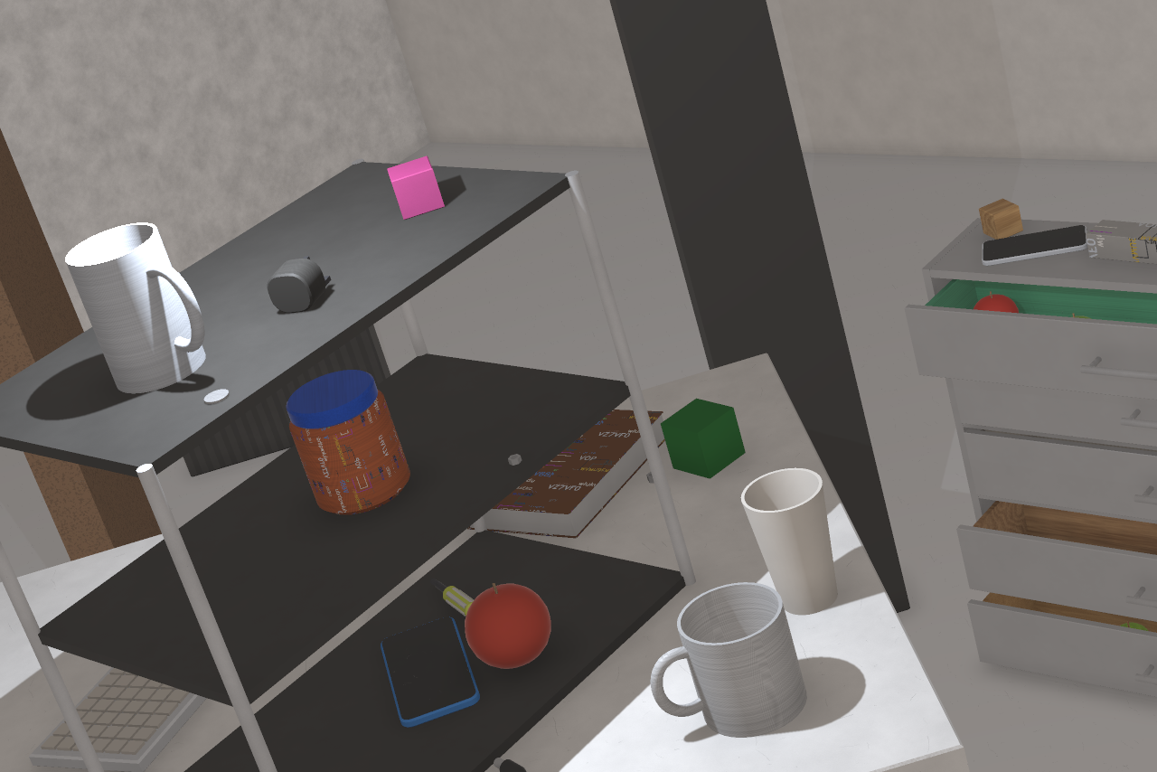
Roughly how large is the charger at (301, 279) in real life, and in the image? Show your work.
Actual size: about 4.6 cm
Opposite edges: (276, 307), (316, 264)
Apparent size = sqrt((316 - 276)^2 + (307 - 264)^2) = 59 px
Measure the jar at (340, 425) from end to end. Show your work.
Actual size: about 12.1 cm
Opposite edges: (323, 375), (370, 509)
Apparent size = sqrt((370 - 323)^2 + (509 - 375)^2) = 142 px
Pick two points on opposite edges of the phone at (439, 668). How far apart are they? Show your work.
Actual size: about 7.2 cm
Opposite edges: (391, 684), (467, 659)
Apparent size = sqrt((467 - 391)^2 + (684 - 659)^2) = 80 px
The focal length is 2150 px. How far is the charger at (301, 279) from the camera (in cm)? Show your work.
Distance from the camera = focal length * actual size / apparent size = 2150 * 4.6 / 59 = 167.6 cm
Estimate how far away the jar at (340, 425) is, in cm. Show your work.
Distance from the camera = focal length * actual size / apparent size = 2150 * 12.1 / 142 = 183.2 cm
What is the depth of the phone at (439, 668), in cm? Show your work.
Distance from the camera = focal length * actual size / apparent size = 2150 * 7.2 / 80 = 193.5 cm
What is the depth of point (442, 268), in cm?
170.7
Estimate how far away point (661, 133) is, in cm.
314.5
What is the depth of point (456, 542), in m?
2.168
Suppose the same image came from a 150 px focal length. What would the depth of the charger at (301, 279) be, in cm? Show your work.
Distance from the camera = focal length * actual size / apparent size = 150 * 4.6 / 59 = 11.7 cm
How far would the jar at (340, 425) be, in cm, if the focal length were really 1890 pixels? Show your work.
Distance from the camera = focal length * actual size / apparent size = 1890 * 12.1 / 142 = 161.0 cm
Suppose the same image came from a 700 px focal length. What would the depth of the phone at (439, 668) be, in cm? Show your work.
Distance from the camera = focal length * actual size / apparent size = 700 * 7.2 / 80 = 63.0 cm
